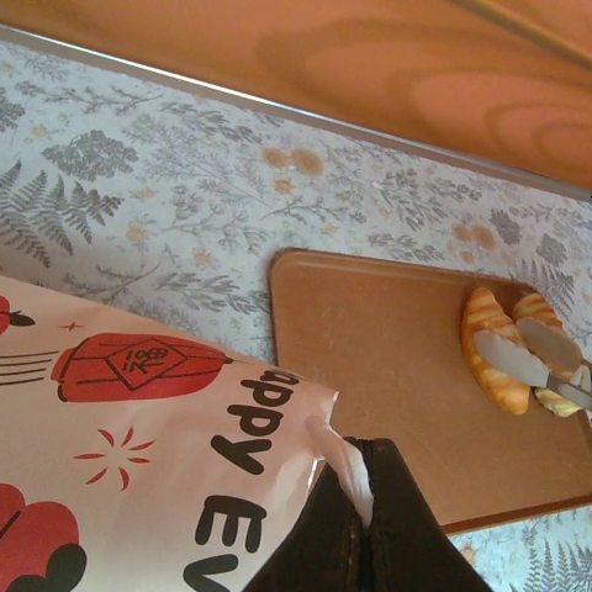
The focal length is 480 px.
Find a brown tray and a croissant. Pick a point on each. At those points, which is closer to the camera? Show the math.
Brown tray: at (363, 326), depth ≈ 47.8 cm
Croissant: at (484, 315), depth ≈ 52.7 cm
Comparison: 47.8 < 52.7
Answer: brown tray
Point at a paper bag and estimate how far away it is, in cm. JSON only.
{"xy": [138, 455], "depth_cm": 16.3}
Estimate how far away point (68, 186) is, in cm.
40.0
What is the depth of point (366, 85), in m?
0.604
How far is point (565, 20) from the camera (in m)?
0.571
